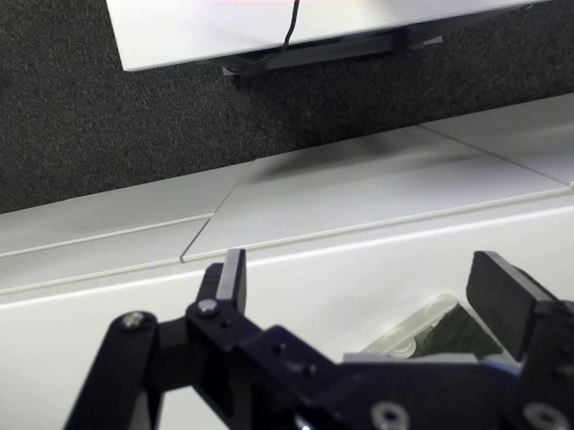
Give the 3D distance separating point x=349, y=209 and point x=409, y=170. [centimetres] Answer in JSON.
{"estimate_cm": 17.9}
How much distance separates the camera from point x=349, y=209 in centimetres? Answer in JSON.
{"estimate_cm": 53.7}
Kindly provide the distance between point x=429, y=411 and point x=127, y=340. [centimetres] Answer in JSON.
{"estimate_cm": 6.6}
